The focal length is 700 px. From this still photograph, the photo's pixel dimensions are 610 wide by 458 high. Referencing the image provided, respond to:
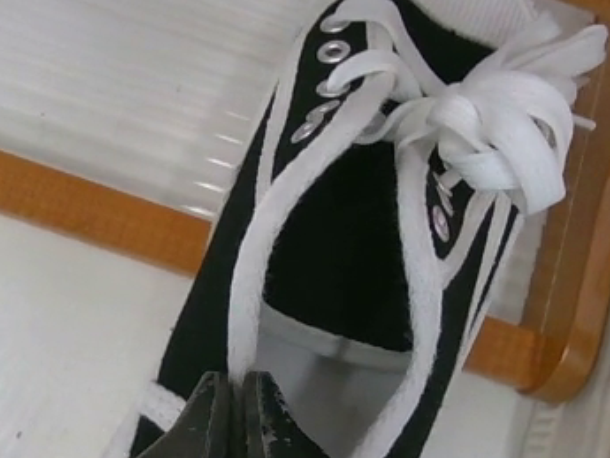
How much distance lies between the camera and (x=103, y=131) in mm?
262

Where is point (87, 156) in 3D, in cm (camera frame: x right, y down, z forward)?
(-8.2, -2.7, 25.8)

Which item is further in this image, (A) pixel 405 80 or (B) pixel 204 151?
(B) pixel 204 151

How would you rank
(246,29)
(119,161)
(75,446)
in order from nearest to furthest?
1. (75,446)
2. (119,161)
3. (246,29)

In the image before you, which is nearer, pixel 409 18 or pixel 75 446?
pixel 409 18

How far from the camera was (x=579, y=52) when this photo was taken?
7.06 inches

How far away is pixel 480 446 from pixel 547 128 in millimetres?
137

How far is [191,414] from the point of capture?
0.361ft

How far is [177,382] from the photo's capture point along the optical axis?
153 mm

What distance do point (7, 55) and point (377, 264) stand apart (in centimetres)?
17.8

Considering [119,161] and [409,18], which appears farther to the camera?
[119,161]

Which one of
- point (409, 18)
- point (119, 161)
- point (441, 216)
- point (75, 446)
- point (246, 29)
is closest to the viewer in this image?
point (441, 216)

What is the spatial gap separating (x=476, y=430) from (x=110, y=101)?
0.185m

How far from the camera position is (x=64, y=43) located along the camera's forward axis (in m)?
0.270

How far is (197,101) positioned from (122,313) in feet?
0.284

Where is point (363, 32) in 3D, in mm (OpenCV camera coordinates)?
(15, -51, 189)

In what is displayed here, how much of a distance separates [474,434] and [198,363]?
0.464ft

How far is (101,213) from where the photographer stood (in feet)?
0.774

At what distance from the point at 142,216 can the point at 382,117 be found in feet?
0.336

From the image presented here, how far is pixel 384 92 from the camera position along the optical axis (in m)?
0.169

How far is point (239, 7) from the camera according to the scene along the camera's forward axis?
0.285 m

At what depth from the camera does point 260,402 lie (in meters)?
0.118

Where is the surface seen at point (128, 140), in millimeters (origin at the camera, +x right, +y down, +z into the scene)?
(-67, -33, 262)
